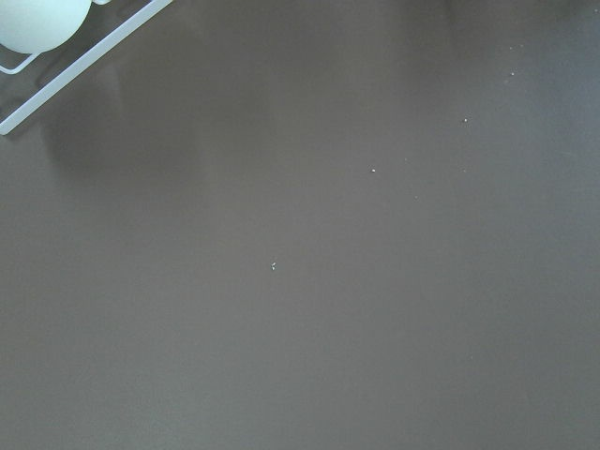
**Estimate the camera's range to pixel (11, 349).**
approximately 350 mm

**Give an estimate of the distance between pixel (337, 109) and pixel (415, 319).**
approximately 171 mm

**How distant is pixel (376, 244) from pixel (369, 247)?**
approximately 5 mm

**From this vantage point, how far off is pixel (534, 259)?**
approximately 328 mm

